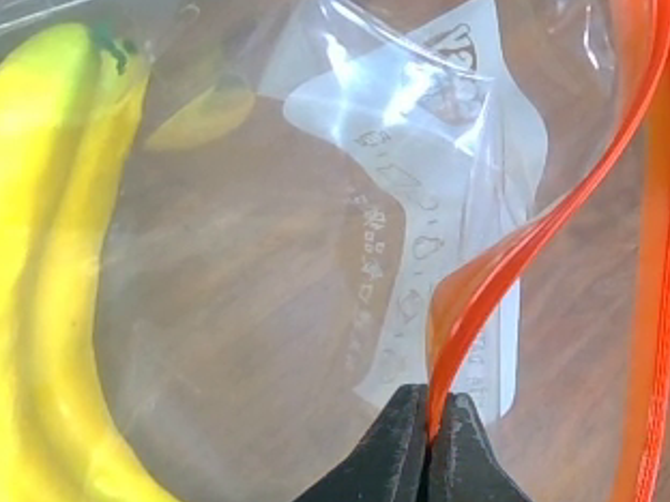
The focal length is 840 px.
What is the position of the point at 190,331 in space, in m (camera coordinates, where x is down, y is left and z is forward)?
(0.030, 0.052, 0.319)

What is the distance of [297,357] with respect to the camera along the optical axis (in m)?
0.33

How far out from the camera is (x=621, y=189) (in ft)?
1.34

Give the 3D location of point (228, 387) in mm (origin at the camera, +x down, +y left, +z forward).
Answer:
(50, 38, 319)

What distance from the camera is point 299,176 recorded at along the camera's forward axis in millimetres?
319

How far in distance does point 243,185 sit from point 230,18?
7.0 cm

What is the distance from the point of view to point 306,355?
0.33m

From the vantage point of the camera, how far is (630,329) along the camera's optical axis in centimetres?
39.3

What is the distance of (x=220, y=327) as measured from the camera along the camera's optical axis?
0.32m

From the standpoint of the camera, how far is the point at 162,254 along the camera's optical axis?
0.32 metres

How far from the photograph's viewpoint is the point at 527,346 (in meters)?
0.37

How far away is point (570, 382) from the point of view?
37.7cm

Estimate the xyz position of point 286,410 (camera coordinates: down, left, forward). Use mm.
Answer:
(60, 17, 322)
